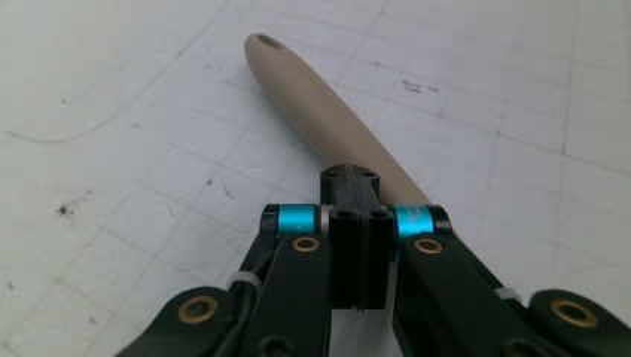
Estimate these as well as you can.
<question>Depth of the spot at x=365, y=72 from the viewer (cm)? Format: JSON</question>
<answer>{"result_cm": 14.9}</answer>
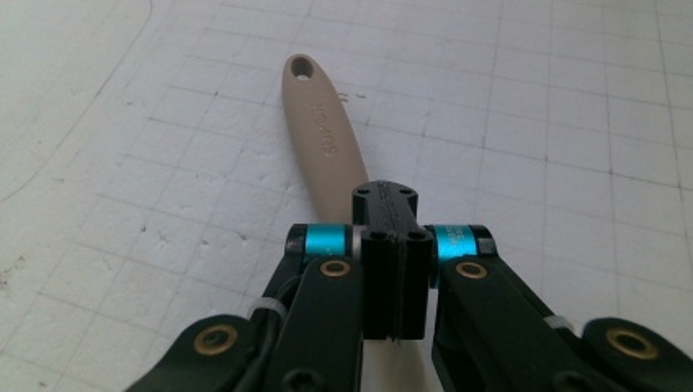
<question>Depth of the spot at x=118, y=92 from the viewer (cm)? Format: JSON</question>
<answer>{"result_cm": 16.4}</answer>
